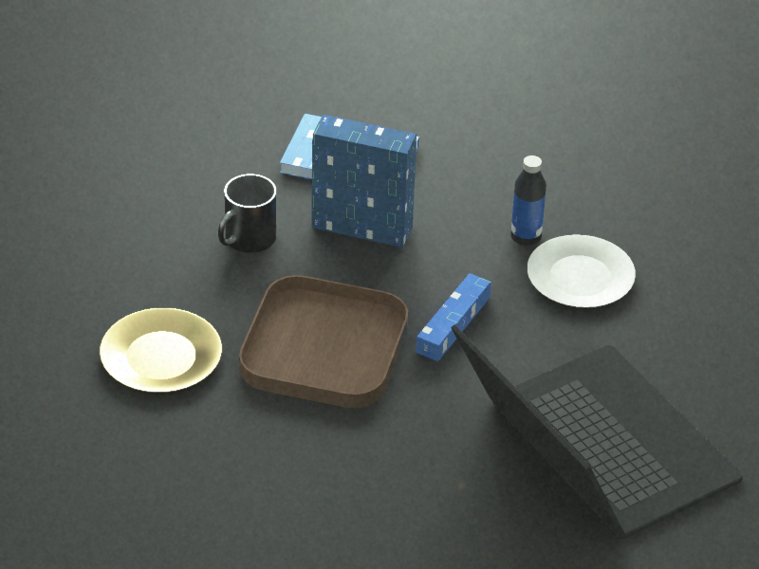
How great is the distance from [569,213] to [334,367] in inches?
22.09

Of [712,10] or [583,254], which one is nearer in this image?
[583,254]

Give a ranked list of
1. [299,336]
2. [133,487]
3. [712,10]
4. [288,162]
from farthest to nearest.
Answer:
[712,10]
[288,162]
[299,336]
[133,487]

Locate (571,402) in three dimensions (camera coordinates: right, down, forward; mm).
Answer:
(304, 187, 4047)

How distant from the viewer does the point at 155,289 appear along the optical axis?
423.6 centimetres

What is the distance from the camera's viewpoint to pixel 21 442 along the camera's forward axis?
396.9cm

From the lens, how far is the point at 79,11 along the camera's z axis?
4800 mm

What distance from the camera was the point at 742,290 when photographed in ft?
14.01

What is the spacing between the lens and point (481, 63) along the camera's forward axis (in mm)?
4715

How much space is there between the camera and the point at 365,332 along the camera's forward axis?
4.17 metres

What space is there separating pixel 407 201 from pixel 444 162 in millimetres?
245

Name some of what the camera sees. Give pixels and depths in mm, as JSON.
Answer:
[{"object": "bottle", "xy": [528, 203], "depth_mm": 4278}]

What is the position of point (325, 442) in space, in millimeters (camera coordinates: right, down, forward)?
(-84, 246, 3985)

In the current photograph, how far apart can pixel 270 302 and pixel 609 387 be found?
0.58 m

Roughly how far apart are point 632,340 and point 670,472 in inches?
12.15

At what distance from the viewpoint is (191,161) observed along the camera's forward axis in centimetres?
448.3

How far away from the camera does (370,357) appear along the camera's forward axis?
13.535ft

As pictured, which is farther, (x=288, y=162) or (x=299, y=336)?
(x=288, y=162)
